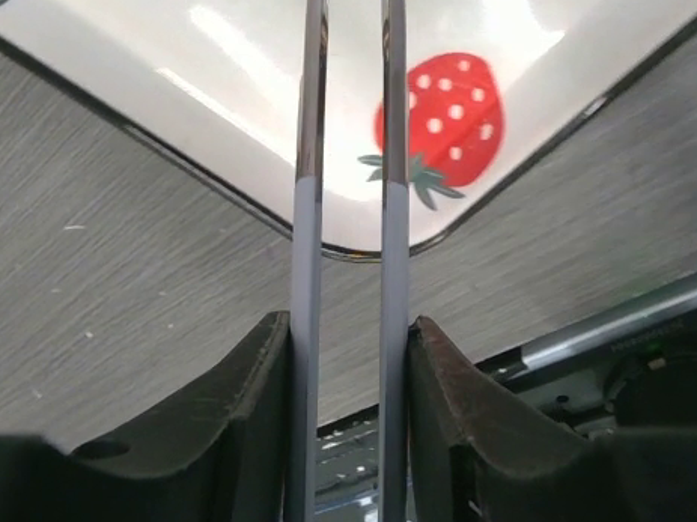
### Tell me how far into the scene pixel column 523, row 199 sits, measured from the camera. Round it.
Looks like 26 cm.

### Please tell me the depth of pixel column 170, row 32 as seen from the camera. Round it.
I'd estimate 22 cm.

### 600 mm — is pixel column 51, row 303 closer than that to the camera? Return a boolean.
true

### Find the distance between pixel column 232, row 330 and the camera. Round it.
33 cm or so.

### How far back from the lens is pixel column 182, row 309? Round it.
It's 33 cm away.

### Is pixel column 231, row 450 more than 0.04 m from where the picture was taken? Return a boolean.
true

